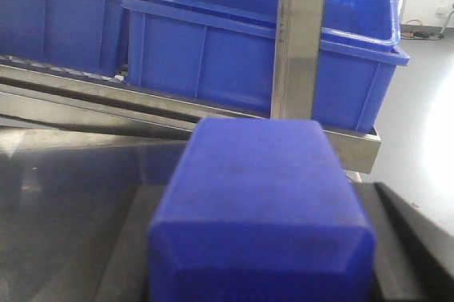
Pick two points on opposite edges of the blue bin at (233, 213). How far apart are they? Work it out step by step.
Actual span ≈ 3.9 cm
Opposite edges: (155, 213), (364, 213)
Apparent span = 364 − 155 = 209 px
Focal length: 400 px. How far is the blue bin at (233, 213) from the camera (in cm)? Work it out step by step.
Depth = focal length × actual span ÷ apparent span = 400 × 3.9 ÷ 209 = 7.5 cm
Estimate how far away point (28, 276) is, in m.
0.380
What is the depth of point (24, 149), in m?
0.589
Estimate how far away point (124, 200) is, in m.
0.100
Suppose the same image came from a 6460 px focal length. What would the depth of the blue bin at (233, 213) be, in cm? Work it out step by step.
Depth = focal length × actual span ÷ apparent span = 6460 × 3.9 ÷ 209 = 120.5 cm
